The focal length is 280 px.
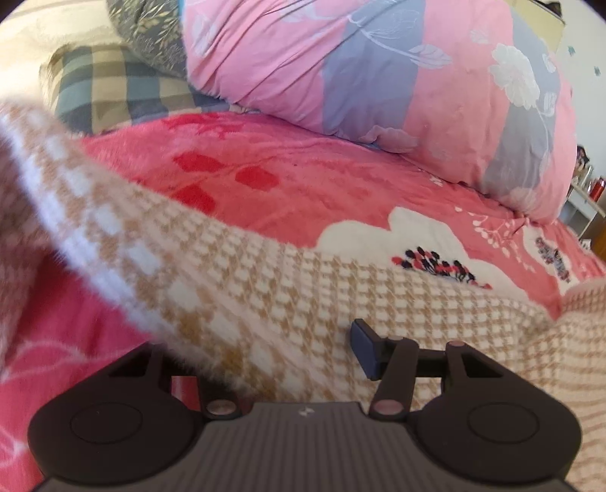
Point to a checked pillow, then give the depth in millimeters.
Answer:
(114, 87), 274 millimeters

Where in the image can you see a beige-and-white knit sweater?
(303, 272)

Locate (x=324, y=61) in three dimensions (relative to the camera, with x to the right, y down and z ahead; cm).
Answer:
(2.5, -25.8, 30.1)

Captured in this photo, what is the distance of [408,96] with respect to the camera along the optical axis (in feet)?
1.08

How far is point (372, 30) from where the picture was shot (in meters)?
0.26

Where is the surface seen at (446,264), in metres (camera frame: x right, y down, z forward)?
(0.139, 0.004, 0.254)

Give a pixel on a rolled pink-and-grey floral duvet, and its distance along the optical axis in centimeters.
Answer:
(378, 75), 31.2 centimeters

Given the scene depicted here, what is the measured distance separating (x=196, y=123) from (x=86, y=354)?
32.4 cm

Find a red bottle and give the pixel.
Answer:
(594, 188)

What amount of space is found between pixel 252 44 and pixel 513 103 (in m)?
0.40

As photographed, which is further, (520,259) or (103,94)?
(520,259)

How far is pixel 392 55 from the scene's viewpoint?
28.7 cm

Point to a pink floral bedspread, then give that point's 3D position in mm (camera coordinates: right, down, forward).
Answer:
(284, 181), at (-20, -79, 280)

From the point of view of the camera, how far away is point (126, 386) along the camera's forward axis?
6.1cm

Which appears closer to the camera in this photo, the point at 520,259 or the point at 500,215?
the point at 520,259

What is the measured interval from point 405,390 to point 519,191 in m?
0.54

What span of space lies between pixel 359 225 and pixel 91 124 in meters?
0.35

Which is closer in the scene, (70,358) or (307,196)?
(70,358)

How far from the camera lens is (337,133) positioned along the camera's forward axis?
41.6cm

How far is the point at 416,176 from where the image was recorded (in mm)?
405

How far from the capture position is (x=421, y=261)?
0.24 m

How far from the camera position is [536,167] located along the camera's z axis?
0.37m
